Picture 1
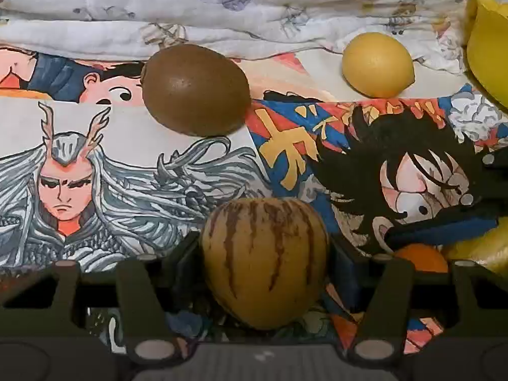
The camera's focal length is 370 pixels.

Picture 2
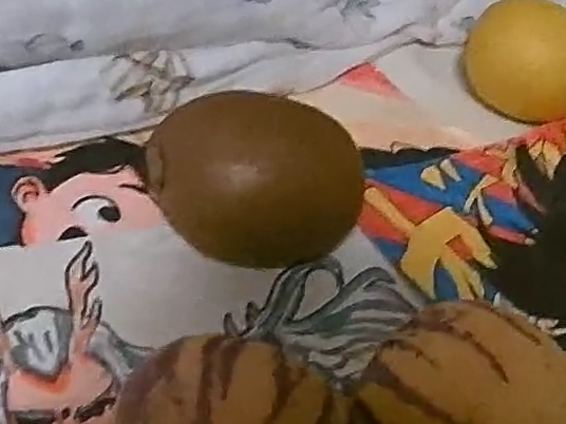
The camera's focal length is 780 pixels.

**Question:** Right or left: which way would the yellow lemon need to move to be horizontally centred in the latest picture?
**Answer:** left

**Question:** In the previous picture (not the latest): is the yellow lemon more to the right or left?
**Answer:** right

